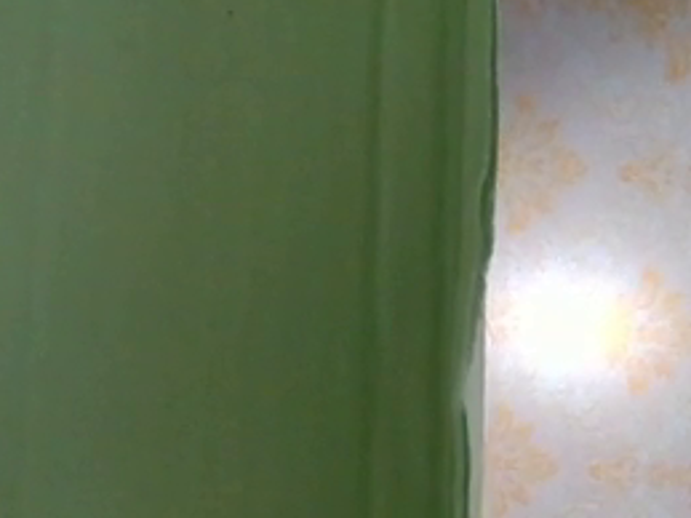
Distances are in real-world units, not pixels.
d(point (534, 468), point (668, 185))	14.9 cm
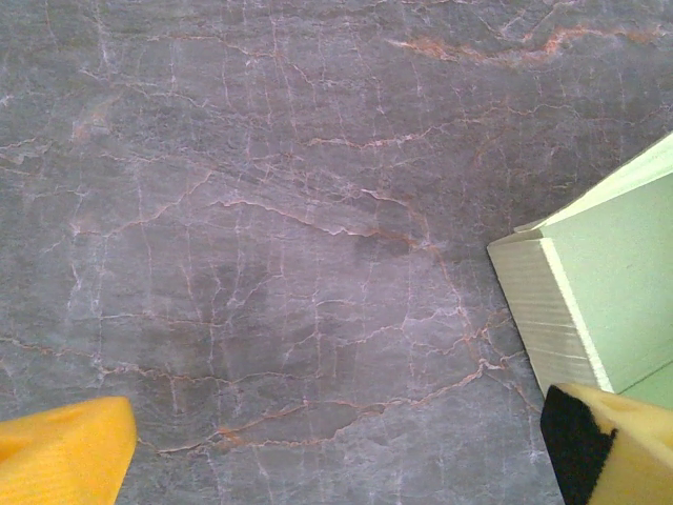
d(point (349, 387), point (25, 349))	13.3 cm
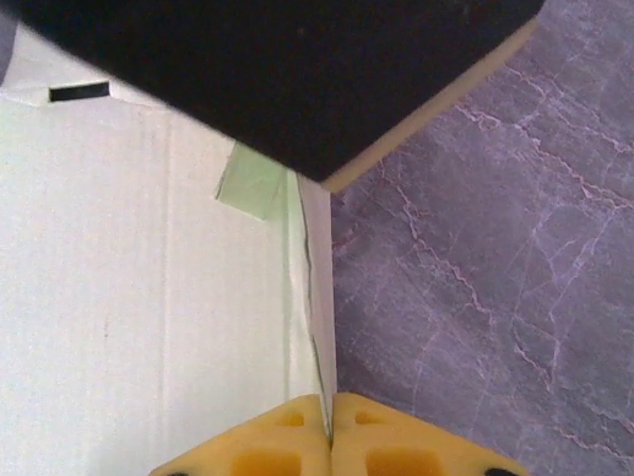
d(point (364, 389), point (570, 387))	6.0 cm
